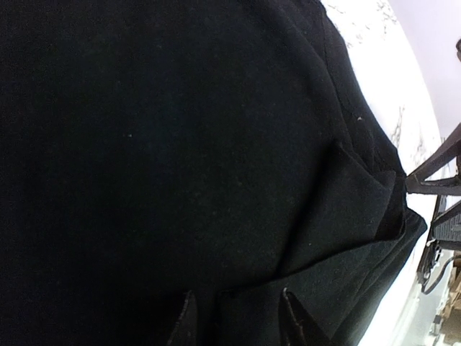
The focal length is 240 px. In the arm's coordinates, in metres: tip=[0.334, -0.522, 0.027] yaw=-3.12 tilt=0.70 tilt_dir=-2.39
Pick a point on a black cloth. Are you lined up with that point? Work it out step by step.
Black cloth: at (196, 147)
Going straight down, the gripper lands at: (229, 298)
Error right in the picture: about -0.013 m
Error up in the picture: about 0.065 m
Picture right, in the arm's axes = (cos(yaw), sin(yaw)) = (cos(-3.12), sin(-3.12)) = (-1.000, -0.022)
Picture up, in the arm's axes = (-sin(yaw), cos(yaw)) = (0.022, -1.000)
Move = error right * picture right + error up * picture up = -0.013 * (-1.000, -0.022) + 0.065 * (0.022, -1.000) = (0.014, -0.065) m
Target = tip + move = (0.334, -0.522) + (0.014, -0.065) = (0.348, -0.587) m
Length of the move = sqrt(0.014^2 + (-0.065)^2) = 0.066 m
Lined up (within 0.02 m)? 0.066 >= 0.02, so no
